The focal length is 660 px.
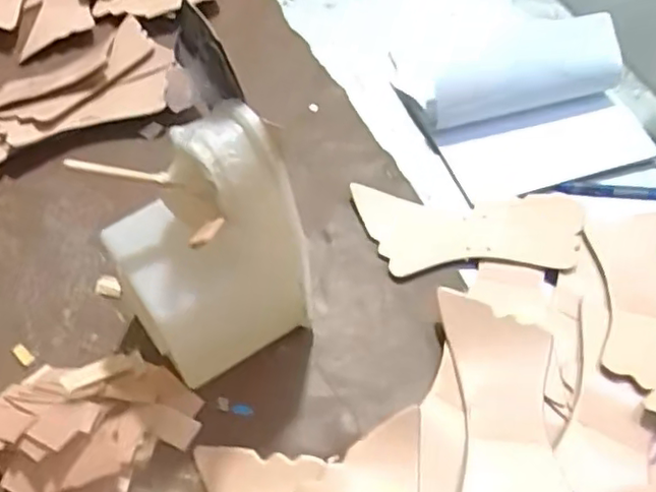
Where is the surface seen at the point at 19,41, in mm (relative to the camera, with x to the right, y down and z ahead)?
(-372, -247, 792)

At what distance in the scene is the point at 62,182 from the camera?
0.645m

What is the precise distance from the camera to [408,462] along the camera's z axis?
0.466 meters

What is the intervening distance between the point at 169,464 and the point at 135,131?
0.354 m

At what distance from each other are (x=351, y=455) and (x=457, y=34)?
1.935ft

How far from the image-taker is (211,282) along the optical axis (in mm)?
442

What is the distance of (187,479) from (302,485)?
0.278 feet

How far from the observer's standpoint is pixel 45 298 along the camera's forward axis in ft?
1.877

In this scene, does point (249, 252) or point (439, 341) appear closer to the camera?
point (249, 252)

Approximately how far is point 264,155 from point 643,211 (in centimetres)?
40.5

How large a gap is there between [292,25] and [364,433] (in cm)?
53.3

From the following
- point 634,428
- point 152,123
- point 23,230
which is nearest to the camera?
point 634,428

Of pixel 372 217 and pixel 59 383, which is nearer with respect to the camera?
pixel 59 383

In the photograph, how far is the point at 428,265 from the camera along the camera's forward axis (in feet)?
1.929

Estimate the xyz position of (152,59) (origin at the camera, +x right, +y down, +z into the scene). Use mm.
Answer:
(-191, -203, 713)

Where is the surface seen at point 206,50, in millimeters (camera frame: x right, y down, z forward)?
(-76, -123, 414)

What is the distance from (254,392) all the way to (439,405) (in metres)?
0.145

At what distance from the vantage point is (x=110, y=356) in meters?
0.531

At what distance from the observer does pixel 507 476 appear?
46.3 cm

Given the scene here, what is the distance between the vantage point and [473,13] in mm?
849

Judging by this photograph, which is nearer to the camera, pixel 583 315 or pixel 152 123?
pixel 583 315

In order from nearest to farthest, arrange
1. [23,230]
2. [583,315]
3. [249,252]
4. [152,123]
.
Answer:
[249,252], [583,315], [23,230], [152,123]

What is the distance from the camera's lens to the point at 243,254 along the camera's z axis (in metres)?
0.433
